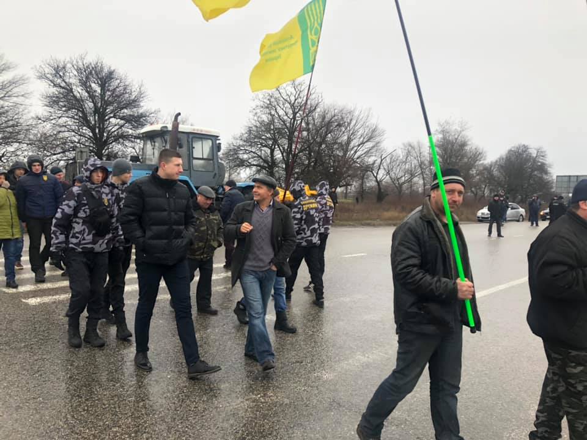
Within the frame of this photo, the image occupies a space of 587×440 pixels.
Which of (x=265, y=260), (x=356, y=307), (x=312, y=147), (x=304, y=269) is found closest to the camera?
(x=265, y=260)

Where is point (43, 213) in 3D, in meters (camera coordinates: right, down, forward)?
(-4.20, -0.11, 7.33)

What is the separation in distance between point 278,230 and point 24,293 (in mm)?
4579

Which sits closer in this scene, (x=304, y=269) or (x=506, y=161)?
(x=304, y=269)

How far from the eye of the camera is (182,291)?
153 inches

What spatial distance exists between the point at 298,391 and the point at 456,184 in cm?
211

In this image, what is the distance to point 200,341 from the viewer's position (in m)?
4.76

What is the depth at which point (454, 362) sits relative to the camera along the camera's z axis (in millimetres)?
2662

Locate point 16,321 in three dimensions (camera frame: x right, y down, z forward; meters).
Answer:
(-3.29, 1.21, 5.17)

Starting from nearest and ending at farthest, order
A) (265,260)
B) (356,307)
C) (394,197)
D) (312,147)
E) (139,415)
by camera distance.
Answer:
(139,415) → (265,260) → (356,307) → (312,147) → (394,197)

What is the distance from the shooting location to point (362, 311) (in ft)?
20.3

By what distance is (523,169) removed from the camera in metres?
66.4

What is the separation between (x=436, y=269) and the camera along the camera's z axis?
8.53 ft

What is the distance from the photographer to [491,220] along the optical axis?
18984 mm

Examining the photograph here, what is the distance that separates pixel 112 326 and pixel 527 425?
434cm

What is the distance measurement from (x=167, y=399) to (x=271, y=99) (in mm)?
34242

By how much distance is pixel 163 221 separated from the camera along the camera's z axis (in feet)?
12.6

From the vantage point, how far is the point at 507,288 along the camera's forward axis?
8.01m

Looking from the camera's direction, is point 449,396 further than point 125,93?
No

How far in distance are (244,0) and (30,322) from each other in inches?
171

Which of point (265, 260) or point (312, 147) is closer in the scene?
point (265, 260)

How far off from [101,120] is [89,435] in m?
37.6

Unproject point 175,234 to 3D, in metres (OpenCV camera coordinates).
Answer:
(-1.05, 0.13, 3.87)
